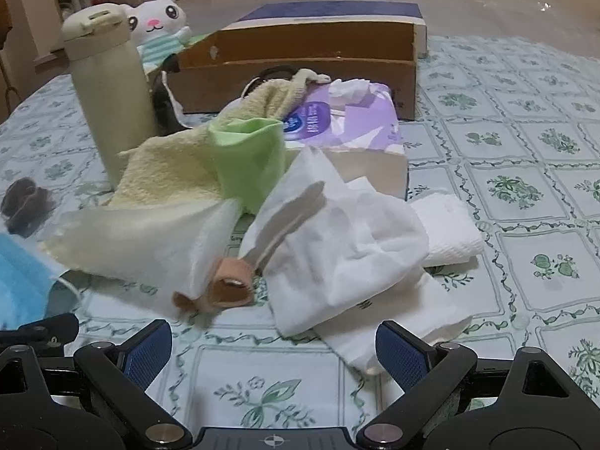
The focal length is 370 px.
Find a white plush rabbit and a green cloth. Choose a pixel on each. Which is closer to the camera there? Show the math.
White plush rabbit: at (156, 18), depth ≈ 53.7 cm
Green cloth: at (248, 148), depth ≈ 23.1 cm
Depths: 23.1 < 53.7
Closer to the camera: green cloth
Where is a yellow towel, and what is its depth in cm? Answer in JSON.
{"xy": [170, 169], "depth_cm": 28.9}
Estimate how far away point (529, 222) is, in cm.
24.0
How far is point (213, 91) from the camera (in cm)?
42.7
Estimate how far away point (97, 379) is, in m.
0.072
